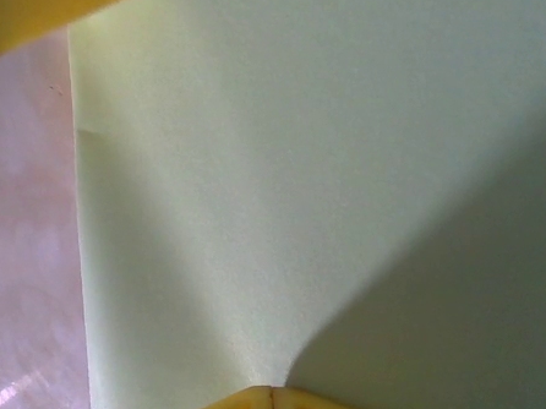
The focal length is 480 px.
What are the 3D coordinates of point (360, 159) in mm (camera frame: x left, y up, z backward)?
(-13, 7, -72)

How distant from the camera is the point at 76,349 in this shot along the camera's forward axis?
0.130 metres

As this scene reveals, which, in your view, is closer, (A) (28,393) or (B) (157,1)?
(B) (157,1)

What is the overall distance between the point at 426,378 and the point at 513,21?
0.167ft

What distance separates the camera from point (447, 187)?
6.5 centimetres

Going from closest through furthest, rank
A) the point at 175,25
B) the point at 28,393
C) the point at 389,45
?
the point at 389,45 < the point at 175,25 < the point at 28,393

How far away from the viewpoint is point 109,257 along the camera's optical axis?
112mm

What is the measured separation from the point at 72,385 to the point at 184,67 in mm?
99

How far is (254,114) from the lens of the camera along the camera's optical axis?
0.080 m

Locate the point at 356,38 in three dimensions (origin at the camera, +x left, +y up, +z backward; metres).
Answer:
(-0.012, 0.023, -0.068)

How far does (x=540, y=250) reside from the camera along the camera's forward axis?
2.38 inches

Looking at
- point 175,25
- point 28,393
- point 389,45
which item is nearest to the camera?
point 389,45

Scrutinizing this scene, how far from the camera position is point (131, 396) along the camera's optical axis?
0.119 meters

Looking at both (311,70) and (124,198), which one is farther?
(124,198)

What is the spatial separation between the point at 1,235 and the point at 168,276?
0.069 meters

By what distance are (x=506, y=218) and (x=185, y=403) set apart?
0.264 ft

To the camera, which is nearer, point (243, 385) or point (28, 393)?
point (243, 385)

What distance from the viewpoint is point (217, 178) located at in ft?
0.288

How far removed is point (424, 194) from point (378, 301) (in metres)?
0.019

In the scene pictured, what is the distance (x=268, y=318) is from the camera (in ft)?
0.288

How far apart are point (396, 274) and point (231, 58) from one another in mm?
44

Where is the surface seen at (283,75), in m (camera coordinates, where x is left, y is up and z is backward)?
(-0.002, 0.020, -0.076)

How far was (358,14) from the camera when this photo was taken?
0.222 feet
